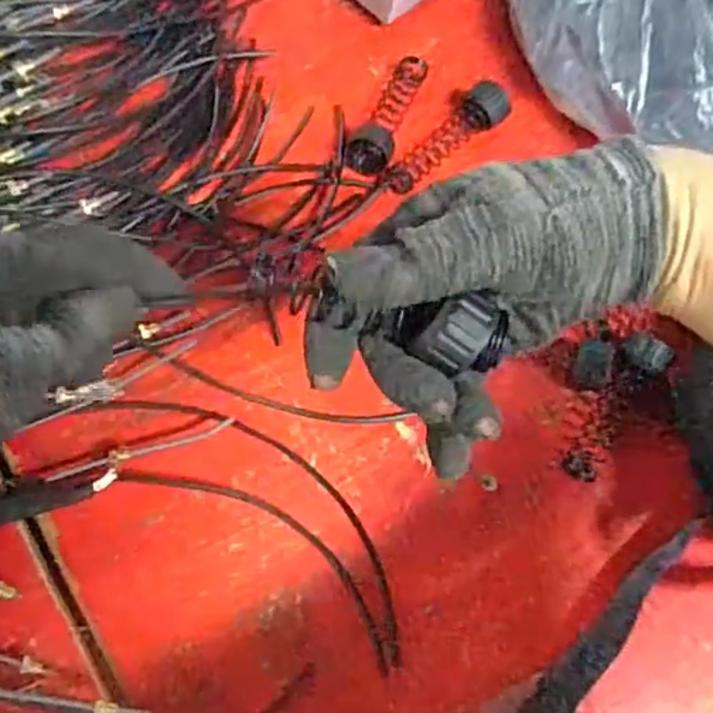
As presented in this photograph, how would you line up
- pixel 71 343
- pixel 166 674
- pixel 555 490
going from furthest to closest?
pixel 555 490 → pixel 166 674 → pixel 71 343

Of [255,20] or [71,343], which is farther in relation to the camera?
[255,20]

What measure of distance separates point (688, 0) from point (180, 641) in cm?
49.3

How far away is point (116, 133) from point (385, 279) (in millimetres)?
339

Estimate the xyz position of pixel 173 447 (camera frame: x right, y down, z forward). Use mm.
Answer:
(-114, 55, 478)

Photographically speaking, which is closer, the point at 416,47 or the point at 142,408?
the point at 142,408

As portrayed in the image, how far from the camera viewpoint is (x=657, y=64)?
51.5 centimetres

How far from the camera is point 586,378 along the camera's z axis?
0.519 meters

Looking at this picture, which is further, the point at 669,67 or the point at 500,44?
the point at 500,44

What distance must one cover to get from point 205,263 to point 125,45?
17.5 cm

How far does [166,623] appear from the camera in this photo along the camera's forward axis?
1.496 feet

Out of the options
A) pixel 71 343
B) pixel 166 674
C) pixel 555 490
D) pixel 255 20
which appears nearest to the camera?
pixel 71 343

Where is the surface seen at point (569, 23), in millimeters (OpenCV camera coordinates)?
(138, -221, 533)

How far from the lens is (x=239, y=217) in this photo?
1.729ft

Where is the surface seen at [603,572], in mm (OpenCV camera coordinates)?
(144, 127, 490)

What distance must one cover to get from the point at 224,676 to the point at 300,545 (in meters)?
0.085

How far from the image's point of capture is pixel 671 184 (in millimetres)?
271

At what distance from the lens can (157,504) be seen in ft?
1.545

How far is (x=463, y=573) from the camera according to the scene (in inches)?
19.05

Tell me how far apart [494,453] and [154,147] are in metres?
0.304

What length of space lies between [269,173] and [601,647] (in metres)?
0.363

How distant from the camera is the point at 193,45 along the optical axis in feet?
1.840

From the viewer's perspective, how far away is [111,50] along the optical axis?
53.6 centimetres
